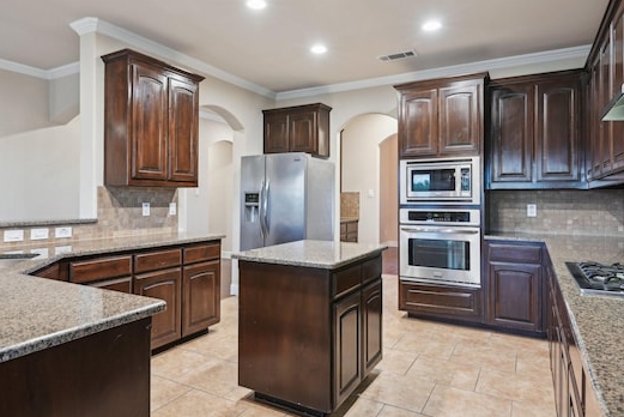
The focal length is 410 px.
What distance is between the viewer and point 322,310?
228cm

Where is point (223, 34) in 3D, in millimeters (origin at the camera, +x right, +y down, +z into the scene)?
(-794, -1559, 3620)

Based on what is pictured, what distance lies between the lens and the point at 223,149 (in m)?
8.56

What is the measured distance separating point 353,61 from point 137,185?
2533 mm

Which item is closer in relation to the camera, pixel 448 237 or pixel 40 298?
pixel 40 298

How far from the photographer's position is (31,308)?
3.96 ft

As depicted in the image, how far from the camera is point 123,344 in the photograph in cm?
122

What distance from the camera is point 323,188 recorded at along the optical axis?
5015mm

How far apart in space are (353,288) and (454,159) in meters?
2.04

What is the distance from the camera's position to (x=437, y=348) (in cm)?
352

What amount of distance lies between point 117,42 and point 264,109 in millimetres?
2236

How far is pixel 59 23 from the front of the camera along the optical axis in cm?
334

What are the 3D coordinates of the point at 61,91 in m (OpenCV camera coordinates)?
(-2.90, -1.35, 4.63)

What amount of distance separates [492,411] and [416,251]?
182cm

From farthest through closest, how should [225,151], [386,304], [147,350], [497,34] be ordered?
[225,151]
[386,304]
[497,34]
[147,350]

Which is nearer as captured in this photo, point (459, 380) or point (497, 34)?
point (459, 380)

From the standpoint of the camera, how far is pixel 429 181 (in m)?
4.10

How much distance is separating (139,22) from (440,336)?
12.4 feet

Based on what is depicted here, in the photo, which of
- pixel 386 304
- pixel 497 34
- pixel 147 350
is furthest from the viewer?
pixel 386 304

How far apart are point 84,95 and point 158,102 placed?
0.60 metres

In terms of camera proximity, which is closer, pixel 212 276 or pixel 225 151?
pixel 212 276

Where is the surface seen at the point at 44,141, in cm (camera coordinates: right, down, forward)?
(-314, -78, 469)

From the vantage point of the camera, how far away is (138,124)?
3.33 m
